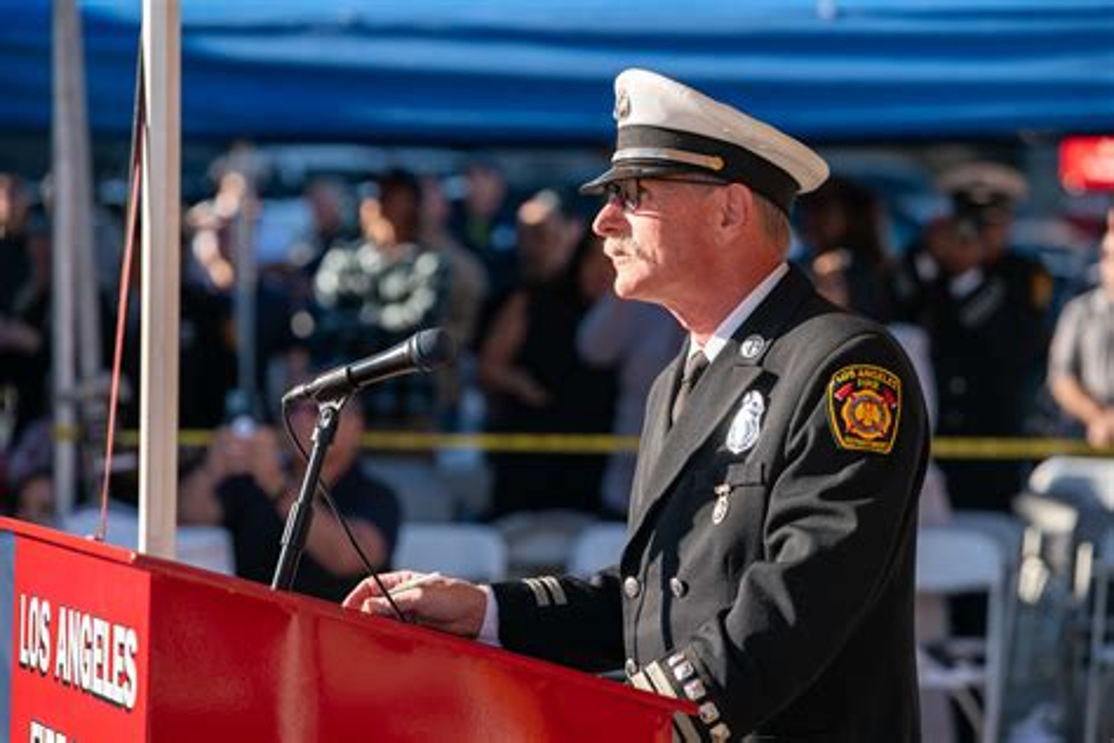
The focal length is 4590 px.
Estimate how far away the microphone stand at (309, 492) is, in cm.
651.7
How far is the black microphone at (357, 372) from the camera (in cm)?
649.5
